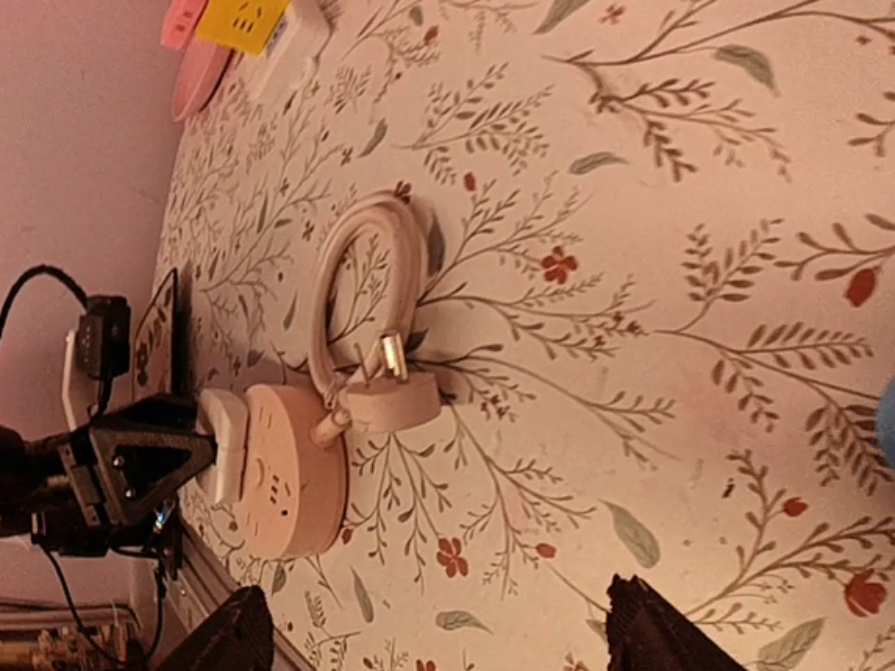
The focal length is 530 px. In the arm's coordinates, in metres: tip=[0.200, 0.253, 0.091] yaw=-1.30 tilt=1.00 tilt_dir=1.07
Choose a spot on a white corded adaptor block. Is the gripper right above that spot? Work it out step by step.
White corded adaptor block: pixel (283, 67)
Where the gripper would land: (643, 541)
Gap right in the picture: about -0.221 m
Gap up in the picture: about 0.302 m
Picture right, in the arm's axes = (cos(yaw), sin(yaw)) = (cos(-1.30), sin(-1.30)) = (0.267, -0.964)
Picture up, in the arm's axes = (-sin(yaw), cos(yaw)) = (0.964, 0.267)
Move = gap right * picture right + gap up * picture up = -0.221 * (0.267, -0.964) + 0.302 * (0.964, 0.267) = (0.232, 0.294) m
Goal = tip + move = (0.200, 0.253) + (0.232, 0.294) = (0.432, 0.547) m
Length of the move = sqrt(0.232^2 + 0.294^2) = 0.375 m
Lined up (within 0.02 m)? 0.375 >= 0.02, so no
